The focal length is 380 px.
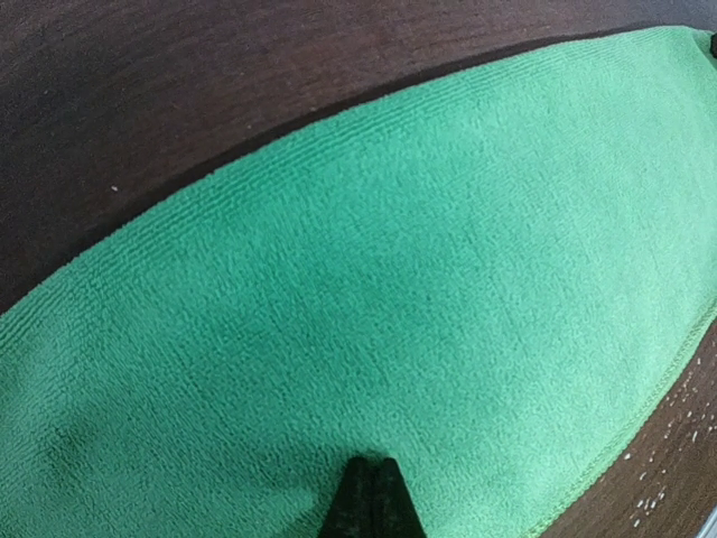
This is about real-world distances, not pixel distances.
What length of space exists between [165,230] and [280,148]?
3.5 cm

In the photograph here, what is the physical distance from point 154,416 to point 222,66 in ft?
0.313

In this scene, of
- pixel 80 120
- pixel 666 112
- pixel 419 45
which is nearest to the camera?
pixel 80 120

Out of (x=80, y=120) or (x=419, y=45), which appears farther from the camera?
(x=419, y=45)

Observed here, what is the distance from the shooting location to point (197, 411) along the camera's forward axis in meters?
0.082

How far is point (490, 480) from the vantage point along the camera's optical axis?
101 millimetres

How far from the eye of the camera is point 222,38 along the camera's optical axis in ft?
0.294

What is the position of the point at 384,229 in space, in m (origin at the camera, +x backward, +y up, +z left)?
(-0.095, 0.013, -0.004)

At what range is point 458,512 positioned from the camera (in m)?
0.098

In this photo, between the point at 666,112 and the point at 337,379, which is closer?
the point at 337,379

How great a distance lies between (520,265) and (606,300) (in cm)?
4.1

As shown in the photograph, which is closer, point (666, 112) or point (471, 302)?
point (471, 302)

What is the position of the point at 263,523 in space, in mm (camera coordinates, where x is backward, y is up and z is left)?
(-85, -66, 28)

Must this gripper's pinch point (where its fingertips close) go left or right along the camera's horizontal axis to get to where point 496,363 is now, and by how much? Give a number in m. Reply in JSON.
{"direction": "right", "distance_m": 0.036}

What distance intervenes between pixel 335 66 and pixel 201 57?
0.130 ft

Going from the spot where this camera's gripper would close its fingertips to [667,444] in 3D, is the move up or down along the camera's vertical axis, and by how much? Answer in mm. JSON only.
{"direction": "down", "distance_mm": 30}

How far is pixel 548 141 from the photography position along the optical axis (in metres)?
0.111

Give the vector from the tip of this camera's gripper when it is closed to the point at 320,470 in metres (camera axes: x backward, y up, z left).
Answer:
(0.004, 0.004, 0.013)

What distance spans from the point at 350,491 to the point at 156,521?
0.185 ft

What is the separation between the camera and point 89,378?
0.075 metres

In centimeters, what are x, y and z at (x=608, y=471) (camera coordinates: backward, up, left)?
(-12.4, -8.1, -10.2)

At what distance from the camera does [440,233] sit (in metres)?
0.099

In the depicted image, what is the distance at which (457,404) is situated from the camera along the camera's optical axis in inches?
3.87

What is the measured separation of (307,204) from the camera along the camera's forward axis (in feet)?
0.296

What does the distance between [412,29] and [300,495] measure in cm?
14.4

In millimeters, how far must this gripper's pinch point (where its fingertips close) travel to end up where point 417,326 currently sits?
43

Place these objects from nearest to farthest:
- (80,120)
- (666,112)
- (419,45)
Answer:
(80,120) < (419,45) < (666,112)
